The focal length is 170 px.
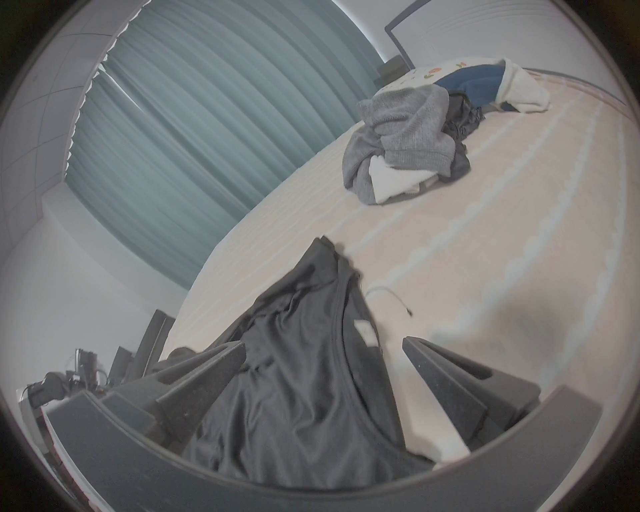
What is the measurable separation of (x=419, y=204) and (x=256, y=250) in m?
0.440

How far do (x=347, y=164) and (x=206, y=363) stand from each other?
0.357 m

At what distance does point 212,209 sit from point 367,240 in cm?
170.8

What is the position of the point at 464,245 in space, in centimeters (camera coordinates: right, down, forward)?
(14.0, -1.1, 13.6)

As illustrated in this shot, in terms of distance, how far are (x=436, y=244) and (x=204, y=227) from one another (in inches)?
76.93

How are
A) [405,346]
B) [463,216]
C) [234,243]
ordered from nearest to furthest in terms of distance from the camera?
[405,346] → [463,216] → [234,243]

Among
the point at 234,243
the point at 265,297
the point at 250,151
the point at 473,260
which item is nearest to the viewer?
the point at 473,260

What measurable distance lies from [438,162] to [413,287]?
0.152 m

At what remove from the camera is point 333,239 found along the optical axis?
0.281 meters

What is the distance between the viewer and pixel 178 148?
1.058 meters

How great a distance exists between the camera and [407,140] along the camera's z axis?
6.84 inches

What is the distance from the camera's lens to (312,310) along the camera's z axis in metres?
0.210

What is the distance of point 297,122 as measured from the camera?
110.5cm

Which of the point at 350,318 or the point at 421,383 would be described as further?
the point at 350,318

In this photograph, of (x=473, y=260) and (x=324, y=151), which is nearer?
(x=473, y=260)

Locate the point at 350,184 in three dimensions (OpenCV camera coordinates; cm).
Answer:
(6.3, -14.7, 33.6)

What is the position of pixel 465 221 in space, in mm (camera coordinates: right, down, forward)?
(155, -37, 147)

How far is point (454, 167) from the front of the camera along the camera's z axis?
0.175 m

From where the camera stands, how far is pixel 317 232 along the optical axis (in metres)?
0.328

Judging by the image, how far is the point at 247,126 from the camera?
107.5cm

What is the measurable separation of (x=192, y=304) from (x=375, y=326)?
88.8 centimetres

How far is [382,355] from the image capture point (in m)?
0.126
